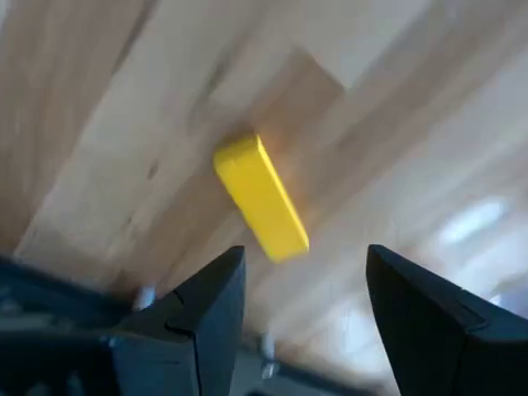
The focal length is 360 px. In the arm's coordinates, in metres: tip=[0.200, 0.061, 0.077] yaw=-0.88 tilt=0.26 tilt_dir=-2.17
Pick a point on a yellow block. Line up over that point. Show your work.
Yellow block: at (245, 171)
Going straight down, the gripper lands at: (283, 133)
Error right in the image ≈ -0.020 m
Error up in the image ≈ -0.012 m
Image right, in the arm's axes = (cos(yaw), sin(yaw)) = (cos(-0.88), sin(-0.88)) = (0.637, -0.771)
Image up, in the arm's axes = (-sin(yaw), cos(yaw)) = (0.771, 0.637)
Move = error right × image right + error up × image up = -0.020 × (0.637, -0.771) + (-0.012) × (0.771, 0.637) = (-0.022, 0.008) m
New position = tip + move = (0.200, 0.061) + (-0.022, 0.008) = (0.178, 0.069) m
Distance to move = √((-0.022)² + 0.008²) = 0.023 m
Already lined up (within 0.02 m)? 0.023 ≥ 0.02, so no
